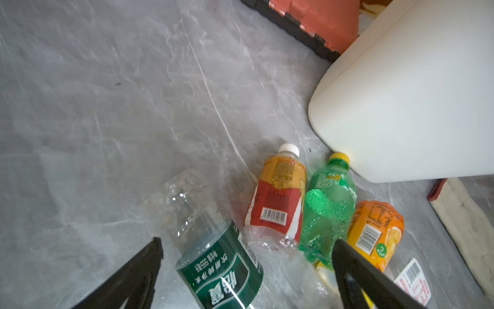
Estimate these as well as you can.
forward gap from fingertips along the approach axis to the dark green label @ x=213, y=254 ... 1.2 inches.
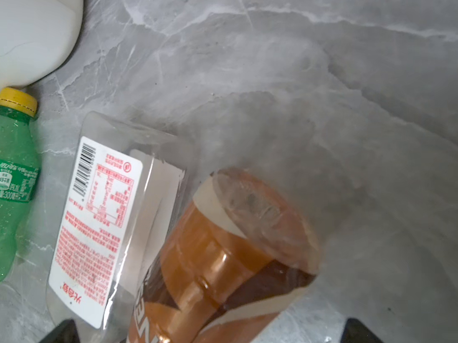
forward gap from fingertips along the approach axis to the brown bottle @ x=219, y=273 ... 0.5 inches.
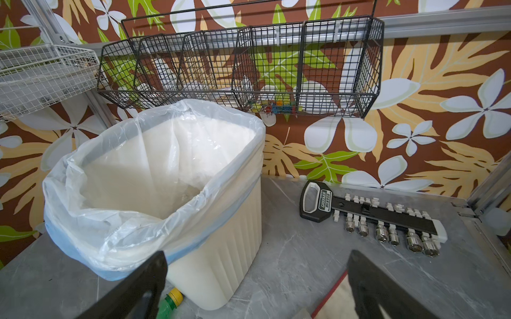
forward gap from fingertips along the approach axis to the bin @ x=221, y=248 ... 4.3 inches.
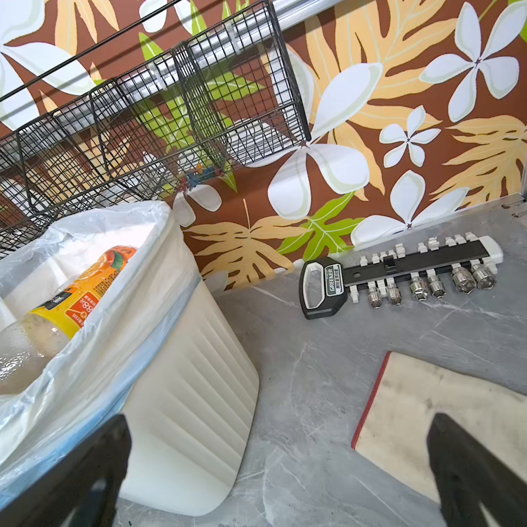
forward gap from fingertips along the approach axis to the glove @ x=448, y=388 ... 7.3 inches.
